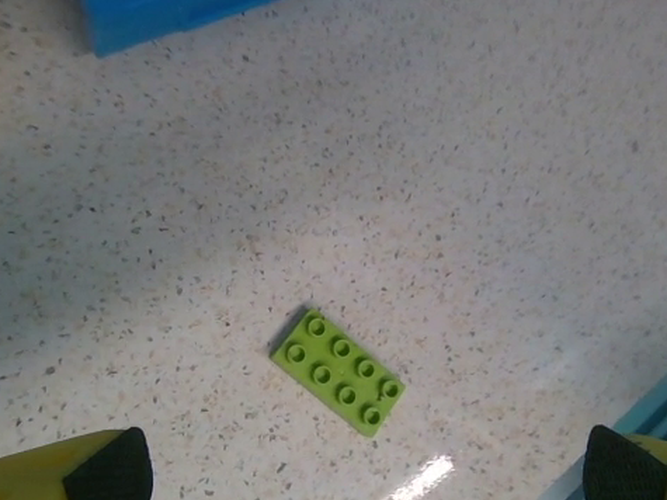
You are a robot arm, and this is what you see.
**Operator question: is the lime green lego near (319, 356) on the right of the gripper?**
No.

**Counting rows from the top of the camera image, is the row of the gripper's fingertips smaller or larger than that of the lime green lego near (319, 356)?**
The row number is larger for the gripper's fingertips.

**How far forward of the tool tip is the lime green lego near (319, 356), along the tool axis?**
I'd say 0.147 m.

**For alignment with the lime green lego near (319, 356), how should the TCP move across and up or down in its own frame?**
You'd move 0.024 m to the left and 0.088 m down.

